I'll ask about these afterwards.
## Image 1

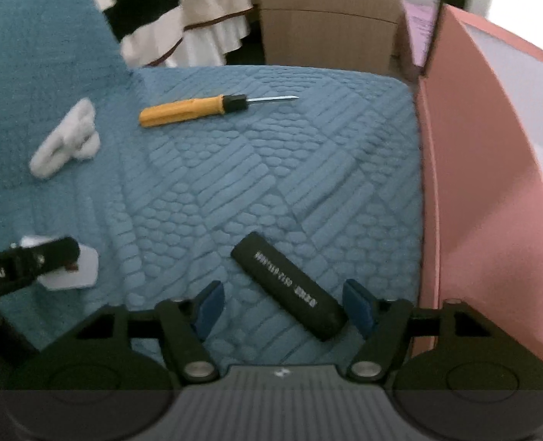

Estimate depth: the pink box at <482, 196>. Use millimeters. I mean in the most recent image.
103

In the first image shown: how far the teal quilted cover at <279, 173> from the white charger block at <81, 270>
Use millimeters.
171

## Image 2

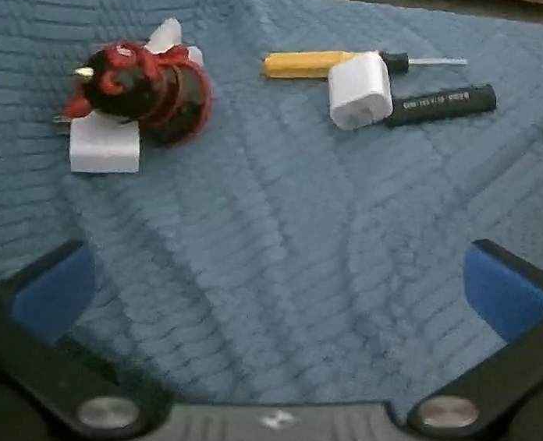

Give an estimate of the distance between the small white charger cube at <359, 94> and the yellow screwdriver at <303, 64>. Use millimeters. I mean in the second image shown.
68

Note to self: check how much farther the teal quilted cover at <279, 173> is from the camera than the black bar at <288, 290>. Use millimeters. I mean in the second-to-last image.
58

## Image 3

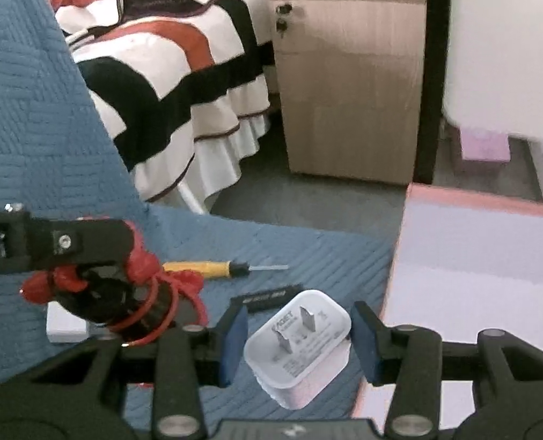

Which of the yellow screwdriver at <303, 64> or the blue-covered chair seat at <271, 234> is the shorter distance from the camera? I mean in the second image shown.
blue-covered chair seat

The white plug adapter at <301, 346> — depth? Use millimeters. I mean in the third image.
126

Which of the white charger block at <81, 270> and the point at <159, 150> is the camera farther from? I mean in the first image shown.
point at <159, 150>

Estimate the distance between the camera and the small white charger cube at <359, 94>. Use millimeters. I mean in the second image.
392

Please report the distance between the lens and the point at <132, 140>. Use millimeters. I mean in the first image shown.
268

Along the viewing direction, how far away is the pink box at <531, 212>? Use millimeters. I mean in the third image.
341

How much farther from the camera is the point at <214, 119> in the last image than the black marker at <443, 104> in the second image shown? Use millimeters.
393

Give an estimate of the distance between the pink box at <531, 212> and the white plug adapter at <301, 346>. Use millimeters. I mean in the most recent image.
333

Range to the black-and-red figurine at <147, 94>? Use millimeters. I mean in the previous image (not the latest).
380

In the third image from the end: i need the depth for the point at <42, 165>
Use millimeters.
232

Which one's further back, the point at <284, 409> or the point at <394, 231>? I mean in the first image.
point at <394, 231>

